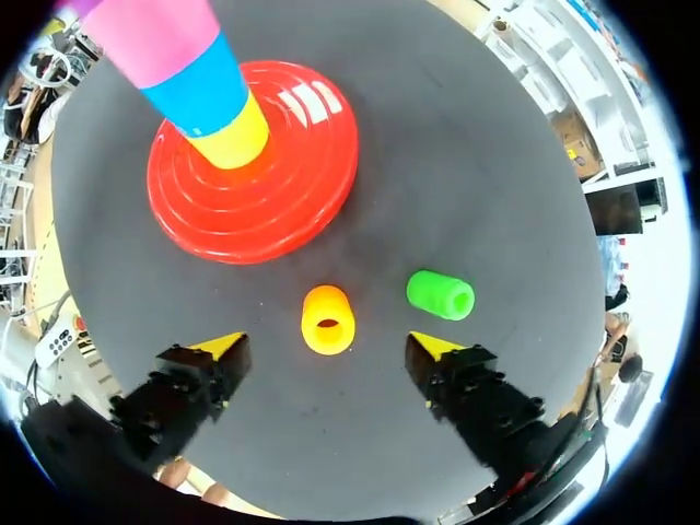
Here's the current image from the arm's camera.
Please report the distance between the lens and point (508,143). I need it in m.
Close to 0.174 m.

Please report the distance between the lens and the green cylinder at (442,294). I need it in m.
Close to 0.122 m.

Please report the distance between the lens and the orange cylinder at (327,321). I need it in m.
Close to 0.120 m.

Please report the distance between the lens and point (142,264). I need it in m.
Close to 0.153 m.

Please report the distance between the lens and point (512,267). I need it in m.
Close to 0.176 m.

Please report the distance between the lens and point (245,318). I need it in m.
Close to 0.161 m.

